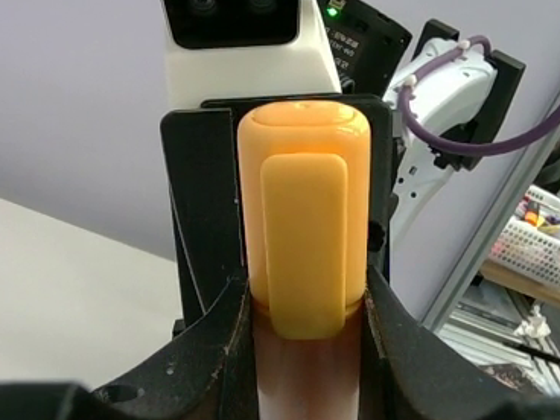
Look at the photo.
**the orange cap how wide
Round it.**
2 cm.

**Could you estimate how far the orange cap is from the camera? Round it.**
11 cm.

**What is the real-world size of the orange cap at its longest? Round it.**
5 cm.

